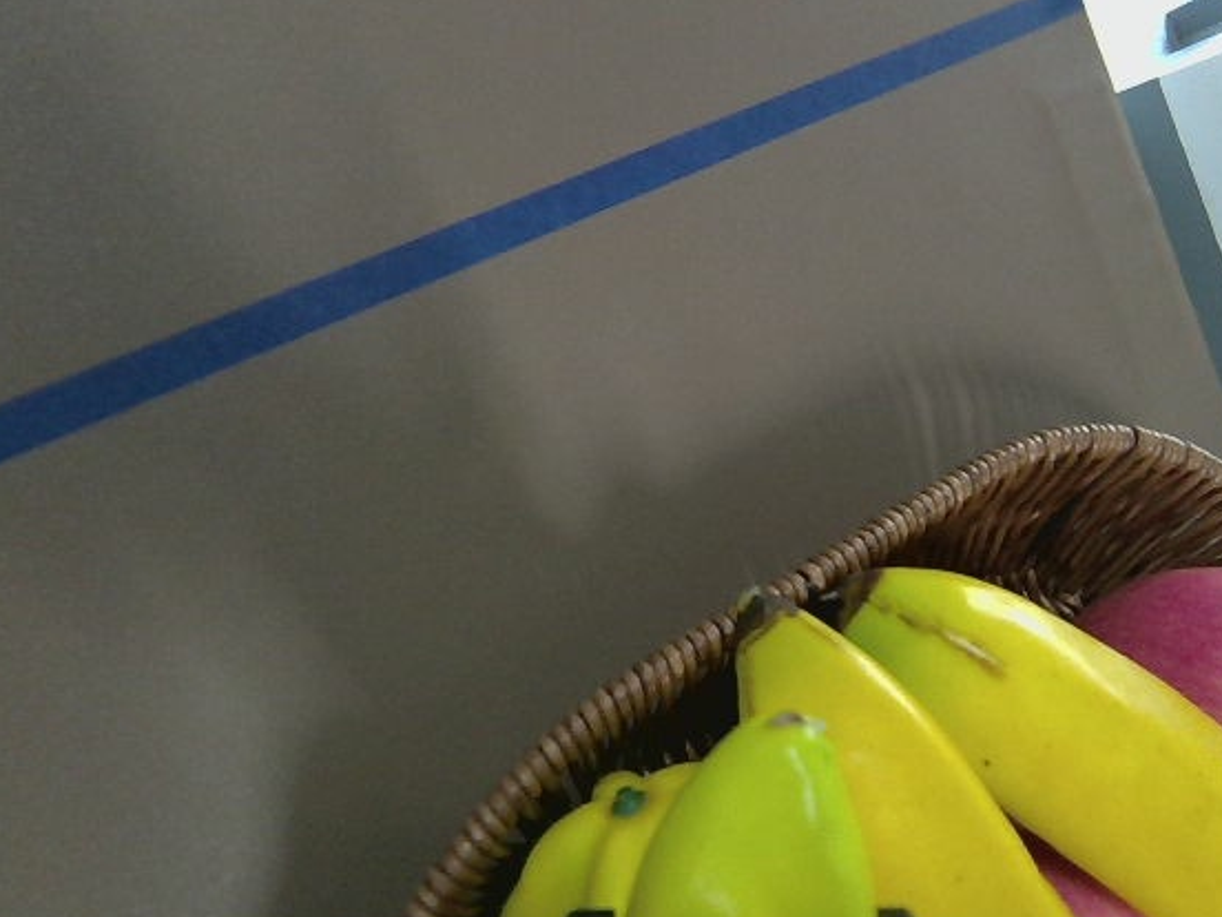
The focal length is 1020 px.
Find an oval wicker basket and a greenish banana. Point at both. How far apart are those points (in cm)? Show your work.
Oval wicker basket: pixel (1048, 472), depth ≈ 25.6 cm
Greenish banana: pixel (751, 845), depth ≈ 13.7 cm
Offset across the image ≈ 9.6 cm
Depth offset = 25.6 - 13.7 = 11.9 cm
Total distance = √(offset across the image² + depth offset²) = √(9.6² + 11.9²) = 15.3 cm
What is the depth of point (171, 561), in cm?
20.3
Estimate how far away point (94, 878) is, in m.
0.194
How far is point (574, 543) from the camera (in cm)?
24.0
